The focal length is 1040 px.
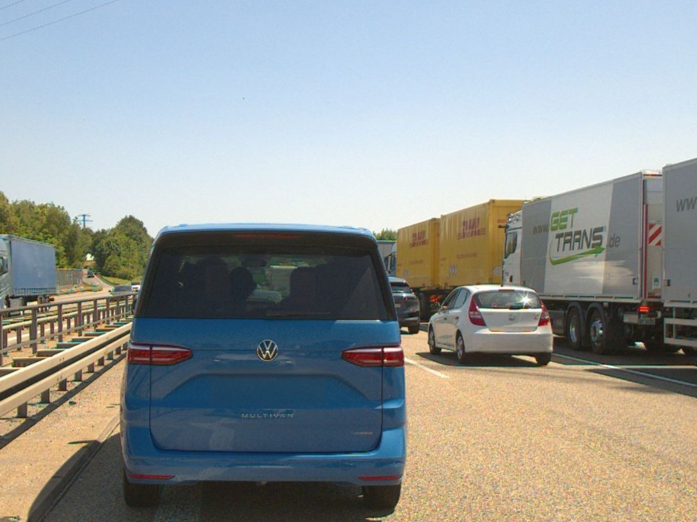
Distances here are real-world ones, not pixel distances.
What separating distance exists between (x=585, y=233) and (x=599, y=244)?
850 millimetres

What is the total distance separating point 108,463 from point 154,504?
2537 mm

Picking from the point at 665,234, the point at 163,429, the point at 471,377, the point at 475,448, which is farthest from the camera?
the point at 665,234

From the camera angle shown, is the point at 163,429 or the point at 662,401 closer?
the point at 163,429

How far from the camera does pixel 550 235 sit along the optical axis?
88.4 feet

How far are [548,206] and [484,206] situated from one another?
7051mm

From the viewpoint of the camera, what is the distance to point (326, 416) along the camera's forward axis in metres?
6.33

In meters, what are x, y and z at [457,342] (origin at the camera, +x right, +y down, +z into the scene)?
(2.15, 1.56, 20.99)

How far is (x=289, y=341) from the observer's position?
6.21 metres

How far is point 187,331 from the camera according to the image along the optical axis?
20.4ft

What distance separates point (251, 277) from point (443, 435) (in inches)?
173

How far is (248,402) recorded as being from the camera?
6.26 m

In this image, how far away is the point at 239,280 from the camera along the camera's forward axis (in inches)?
256

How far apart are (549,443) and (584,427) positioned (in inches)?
52.4

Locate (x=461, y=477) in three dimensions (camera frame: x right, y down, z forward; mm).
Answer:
(886, 1629, 8314)

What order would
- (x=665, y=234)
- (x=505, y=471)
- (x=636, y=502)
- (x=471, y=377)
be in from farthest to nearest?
(x=665, y=234) → (x=471, y=377) → (x=505, y=471) → (x=636, y=502)

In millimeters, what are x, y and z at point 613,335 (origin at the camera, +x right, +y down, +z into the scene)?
(5741, 1542, 23236)

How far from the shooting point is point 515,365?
19.7m

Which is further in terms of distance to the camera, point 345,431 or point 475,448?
point 475,448

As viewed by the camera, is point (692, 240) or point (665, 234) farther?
point (665, 234)

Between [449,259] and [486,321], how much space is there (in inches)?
768

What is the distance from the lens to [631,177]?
2208cm

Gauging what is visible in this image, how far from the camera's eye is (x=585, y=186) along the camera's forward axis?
2441 centimetres
